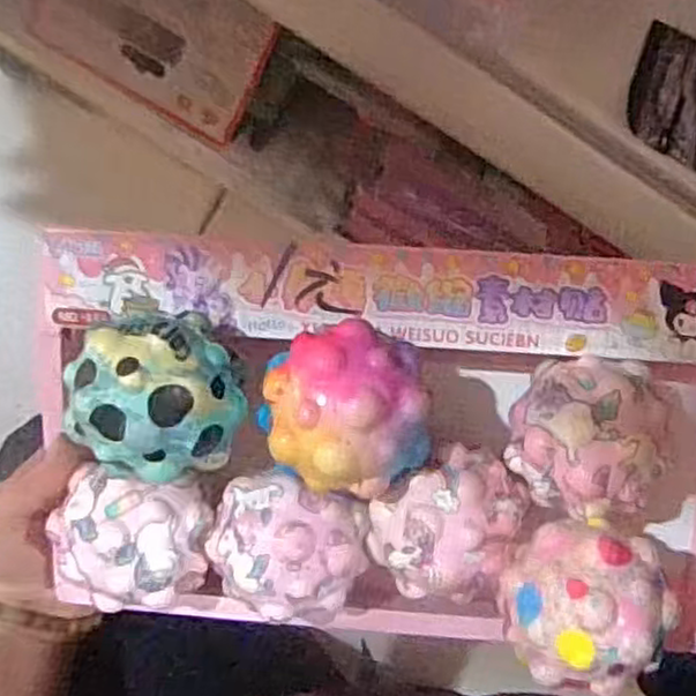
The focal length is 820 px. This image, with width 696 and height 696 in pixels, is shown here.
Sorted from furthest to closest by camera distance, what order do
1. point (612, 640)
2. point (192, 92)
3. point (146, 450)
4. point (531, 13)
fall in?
point (192, 92) → point (531, 13) → point (146, 450) → point (612, 640)

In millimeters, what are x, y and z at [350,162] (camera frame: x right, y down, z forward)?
(5, -140, 651)

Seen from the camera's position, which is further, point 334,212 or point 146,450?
point 334,212

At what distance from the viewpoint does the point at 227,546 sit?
32.6 centimetres

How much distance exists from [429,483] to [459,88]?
0.213 metres

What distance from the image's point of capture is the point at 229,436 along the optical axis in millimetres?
322

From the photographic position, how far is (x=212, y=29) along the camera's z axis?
25.15 inches

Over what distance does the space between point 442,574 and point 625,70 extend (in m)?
0.265

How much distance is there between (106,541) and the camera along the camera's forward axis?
12.70 inches

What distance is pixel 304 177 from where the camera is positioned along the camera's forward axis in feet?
2.341

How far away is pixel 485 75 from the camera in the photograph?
0.413 m

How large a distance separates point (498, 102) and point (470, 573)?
0.237 m

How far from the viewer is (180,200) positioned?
3.170ft

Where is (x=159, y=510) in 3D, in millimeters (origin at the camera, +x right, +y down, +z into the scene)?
(-74, 66, 331)

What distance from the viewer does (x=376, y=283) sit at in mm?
340

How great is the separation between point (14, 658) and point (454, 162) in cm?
40.2

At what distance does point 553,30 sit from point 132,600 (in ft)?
1.057

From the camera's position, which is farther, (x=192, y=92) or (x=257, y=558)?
(x=192, y=92)

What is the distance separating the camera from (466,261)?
33.7cm

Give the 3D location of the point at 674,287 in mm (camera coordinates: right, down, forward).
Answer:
(133, -24, 324)

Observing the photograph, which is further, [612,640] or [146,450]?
[146,450]

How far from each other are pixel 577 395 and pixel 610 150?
0.531 feet

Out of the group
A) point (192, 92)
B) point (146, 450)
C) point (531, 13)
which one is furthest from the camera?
point (192, 92)
